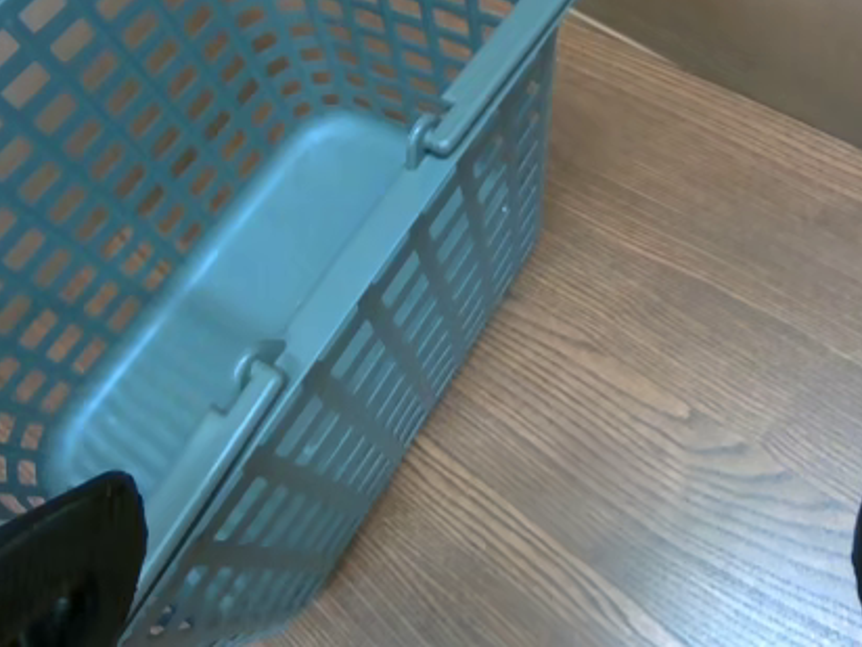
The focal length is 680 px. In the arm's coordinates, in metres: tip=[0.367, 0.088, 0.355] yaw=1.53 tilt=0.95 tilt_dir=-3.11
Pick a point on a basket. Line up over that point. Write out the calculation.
Basket: pixel (381, 357)
Where the gripper would land: (544, 604)
Offset right in the picture ~ -0.066 m
Offset up in the picture ~ 0.096 m
Picture right, in the arm's axes = (cos(yaw), sin(yaw)) = (cos(1.53), sin(1.53)) = (0.041, 0.999)
Picture up, in the arm's axes = (-sin(yaw), cos(yaw)) = (-0.999, 0.041)
Move = offset right * picture right + offset up * picture up = -0.066 * (0.041, 0.999) + 0.096 * (-0.999, 0.041) = (-0.099, -0.062) m
Goal = tip + move = (0.367, 0.088) + (-0.099, -0.062) = (0.268, 0.026) m
Distance to move = sqrt((-0.099)**2 + (-0.062)**2) = 0.117 m
Lined up to begin with (within 0.02 m)? 0.117 >= 0.02, so no
